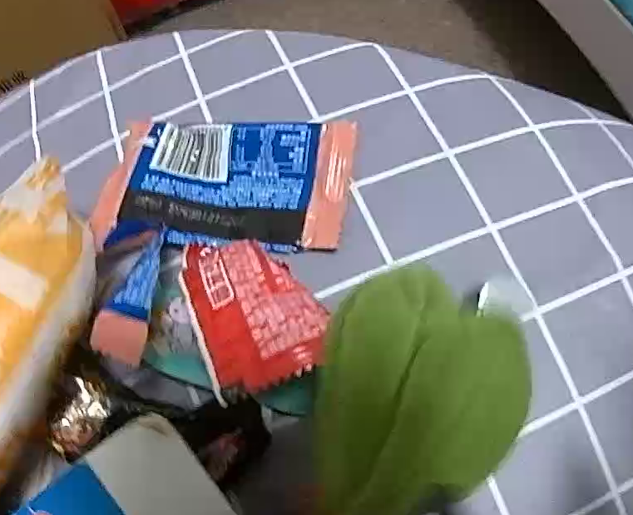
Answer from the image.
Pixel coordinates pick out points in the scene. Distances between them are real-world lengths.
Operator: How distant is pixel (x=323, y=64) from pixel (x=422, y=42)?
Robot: 106.4 centimetres
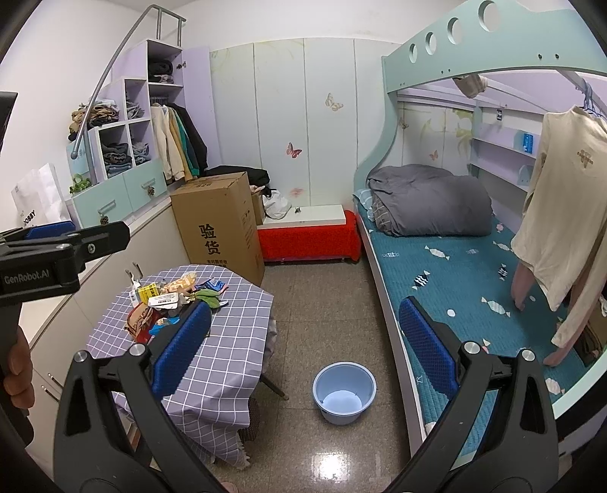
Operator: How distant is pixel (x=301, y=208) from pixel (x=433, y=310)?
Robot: 142.1 centimetres
